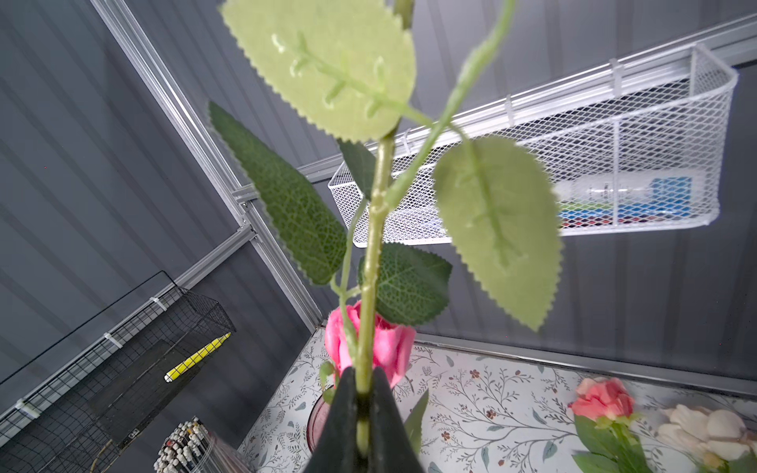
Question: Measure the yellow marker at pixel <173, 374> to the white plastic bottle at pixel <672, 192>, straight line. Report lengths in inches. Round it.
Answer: Somewhere around 28 in.

